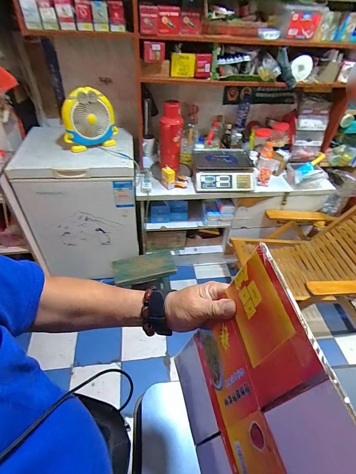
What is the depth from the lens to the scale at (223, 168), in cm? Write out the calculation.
Opposite edges: (192, 170), (253, 170)
True span parallel to the image plane ≈ 36.4 cm
Span in pixels = 253 - 192 = 61 px
Focal length ≈ 260 px
Depth = focal length · true span / span in pixels = 260 · 36.4 / 61 = 155.1 cm
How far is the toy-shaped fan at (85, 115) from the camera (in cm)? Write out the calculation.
Opposite edges: (85, 86), (85, 150)
True span parallel to the image plane ≈ 31.4 cm
Span in pixels = 150 - 86 = 64 px
Depth = focal length · true span / span in pixels = 260 · 31.4 / 64 = 127.6 cm
